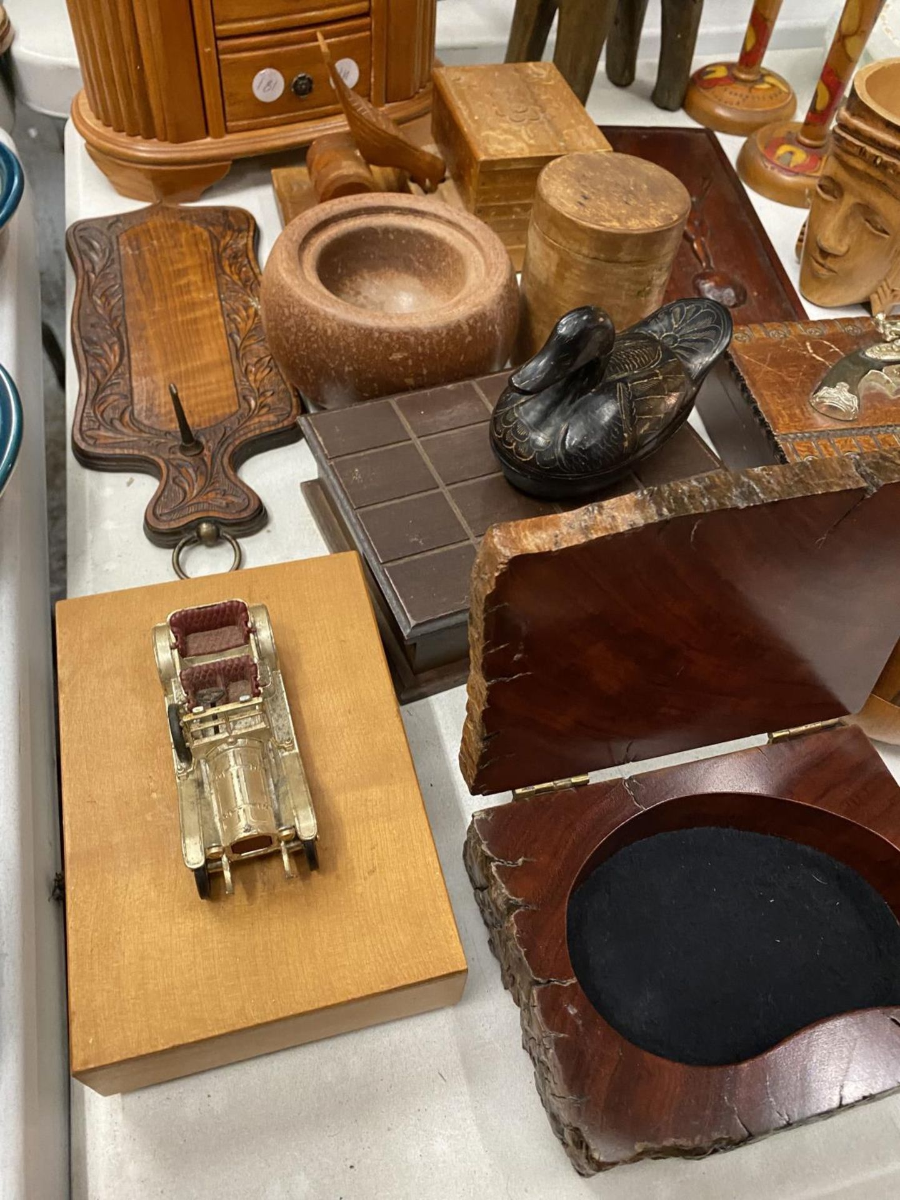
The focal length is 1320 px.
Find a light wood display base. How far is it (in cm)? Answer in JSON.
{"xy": [272, 924], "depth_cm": 52.5}
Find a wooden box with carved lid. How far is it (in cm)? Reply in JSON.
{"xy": [507, 137], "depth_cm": 77.3}
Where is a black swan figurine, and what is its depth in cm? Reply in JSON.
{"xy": [604, 395], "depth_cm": 61.5}
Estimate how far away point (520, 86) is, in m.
0.813
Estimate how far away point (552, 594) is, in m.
0.447
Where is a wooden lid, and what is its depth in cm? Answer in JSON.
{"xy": [611, 207], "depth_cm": 67.5}
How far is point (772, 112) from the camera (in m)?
0.959
